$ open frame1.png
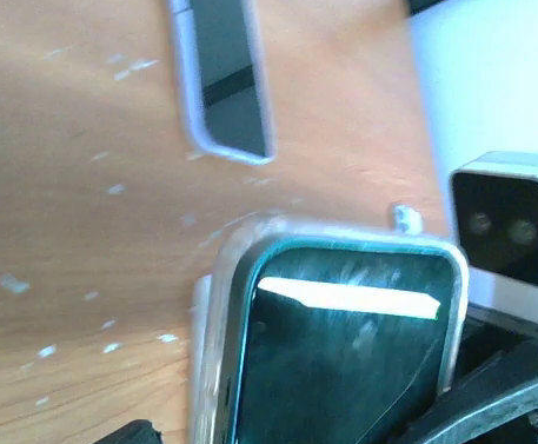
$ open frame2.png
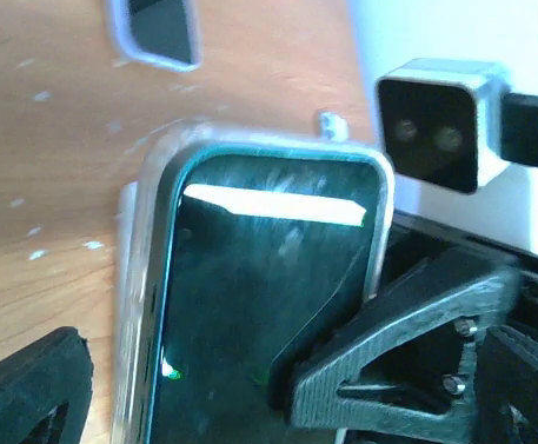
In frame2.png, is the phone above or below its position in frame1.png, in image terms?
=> above
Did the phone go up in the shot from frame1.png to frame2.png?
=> yes
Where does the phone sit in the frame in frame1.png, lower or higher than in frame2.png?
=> lower
